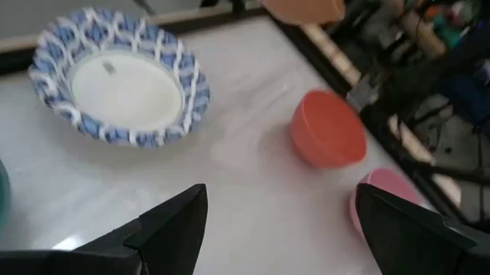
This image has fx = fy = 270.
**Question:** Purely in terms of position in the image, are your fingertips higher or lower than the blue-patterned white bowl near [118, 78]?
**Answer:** lower

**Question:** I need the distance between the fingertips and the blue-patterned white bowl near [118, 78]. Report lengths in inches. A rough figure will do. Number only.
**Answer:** 14

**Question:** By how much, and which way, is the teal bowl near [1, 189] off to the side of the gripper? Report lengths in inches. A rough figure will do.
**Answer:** left: 8

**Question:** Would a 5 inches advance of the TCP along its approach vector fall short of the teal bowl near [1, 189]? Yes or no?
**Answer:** no

